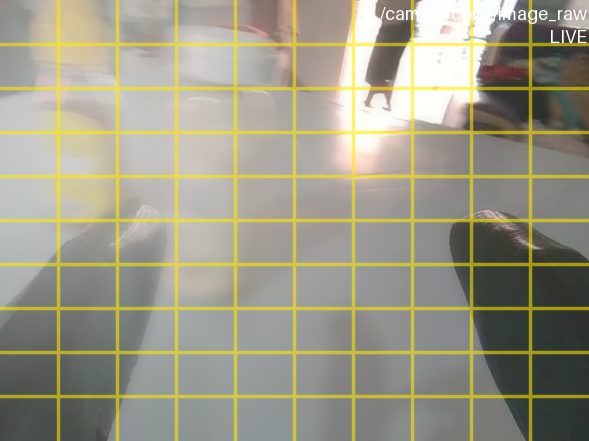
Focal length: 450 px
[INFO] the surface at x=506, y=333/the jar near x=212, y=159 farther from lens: the jar near x=212, y=159
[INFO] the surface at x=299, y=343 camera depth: 0.241m
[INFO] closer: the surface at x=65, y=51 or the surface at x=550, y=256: the surface at x=550, y=256
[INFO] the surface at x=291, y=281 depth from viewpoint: 0.287m
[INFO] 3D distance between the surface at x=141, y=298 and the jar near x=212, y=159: 0.132m
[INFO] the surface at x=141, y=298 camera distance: 0.087m
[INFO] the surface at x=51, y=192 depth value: 0.271m
